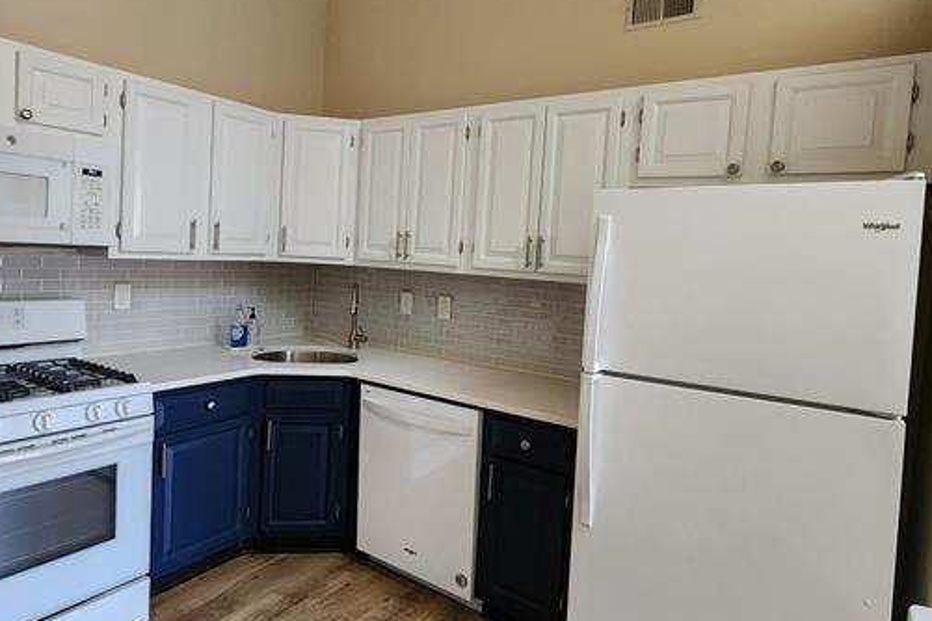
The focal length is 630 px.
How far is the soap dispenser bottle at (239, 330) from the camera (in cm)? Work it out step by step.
Endpoints: (239, 306), (239, 348)
Actual span ≈ 22.3 cm
Apparent span = 348 − 306 = 42 px
Distance from the camera = focal length × actual span ÷ apparent span = 630 × 22.3 ÷ 42 = 334.5 cm
